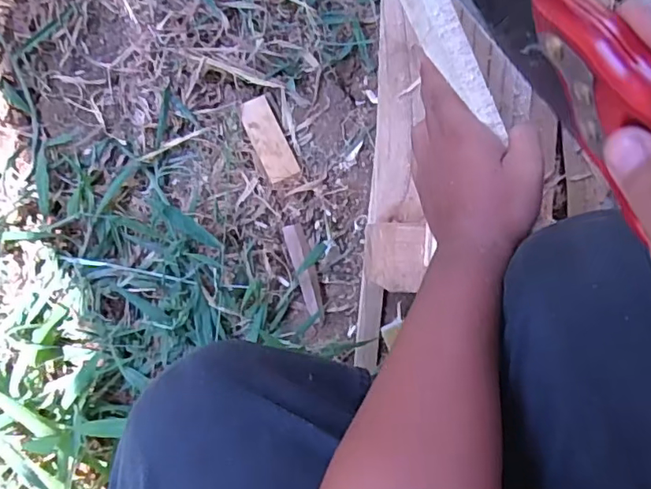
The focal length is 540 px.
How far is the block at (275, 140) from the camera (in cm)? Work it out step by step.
Endpoints: (248, 101), (287, 179)
True size ≈ 9.6 cm
Size in pixels = sqrt((287 - 248)^2 + (179 - 101)^2) = 87 px
Distance from the camera = focal length * true size / size in pixels = 540 * 9.6 / 87 = 59.6 cm
